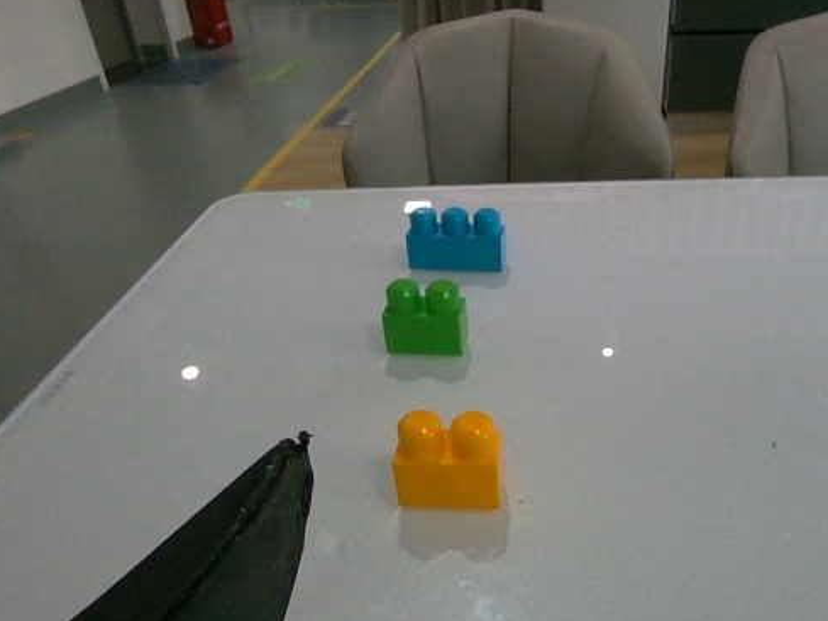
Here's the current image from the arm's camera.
The yellow block at (447,459) lies ahead of the gripper tips, along the gripper axis, by 9 inches.
In its own frame, the gripper should go toward the yellow block at (447,459) by 2 inches to the left and 9 inches down.
